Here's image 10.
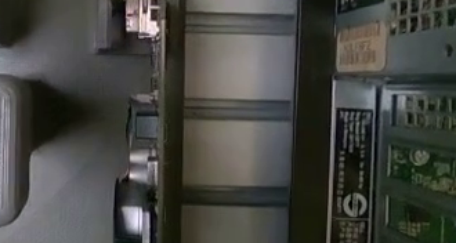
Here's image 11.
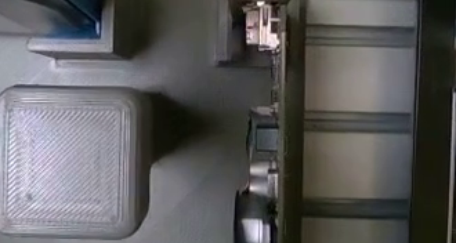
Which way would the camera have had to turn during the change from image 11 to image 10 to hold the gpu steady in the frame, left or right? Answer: left
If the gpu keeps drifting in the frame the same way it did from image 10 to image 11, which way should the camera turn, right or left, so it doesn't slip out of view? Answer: right
